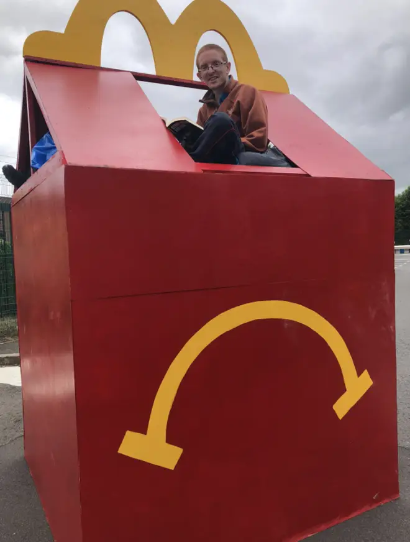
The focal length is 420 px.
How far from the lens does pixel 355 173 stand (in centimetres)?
178

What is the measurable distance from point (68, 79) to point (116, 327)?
109cm

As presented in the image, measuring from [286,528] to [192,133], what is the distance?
1.62 m

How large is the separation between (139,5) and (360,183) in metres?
1.38

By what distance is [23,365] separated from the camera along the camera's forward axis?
2.22 m

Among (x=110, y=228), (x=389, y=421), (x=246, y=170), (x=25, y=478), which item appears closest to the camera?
(x=110, y=228)

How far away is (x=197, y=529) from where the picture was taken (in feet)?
4.73

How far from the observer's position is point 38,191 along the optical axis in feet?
5.07

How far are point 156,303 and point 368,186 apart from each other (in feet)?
3.41

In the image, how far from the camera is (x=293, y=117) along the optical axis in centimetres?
218

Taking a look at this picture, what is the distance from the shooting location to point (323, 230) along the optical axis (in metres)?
1.63

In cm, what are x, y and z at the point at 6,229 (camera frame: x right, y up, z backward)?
(-309, 65, -651)

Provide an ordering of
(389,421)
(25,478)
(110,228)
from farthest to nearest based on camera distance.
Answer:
(25,478) → (389,421) → (110,228)

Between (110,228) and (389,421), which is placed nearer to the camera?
(110,228)

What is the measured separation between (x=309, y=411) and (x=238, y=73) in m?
1.81

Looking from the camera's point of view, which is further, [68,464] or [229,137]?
[229,137]

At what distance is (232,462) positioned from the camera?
1490 mm

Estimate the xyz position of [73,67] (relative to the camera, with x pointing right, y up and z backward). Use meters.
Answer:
(-0.57, 0.89, -1.83)

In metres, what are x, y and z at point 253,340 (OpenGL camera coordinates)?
(0.17, -0.25, -1.52)

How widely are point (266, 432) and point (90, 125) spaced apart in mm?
1271

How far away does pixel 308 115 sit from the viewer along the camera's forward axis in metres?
2.23

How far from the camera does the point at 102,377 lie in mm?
1262
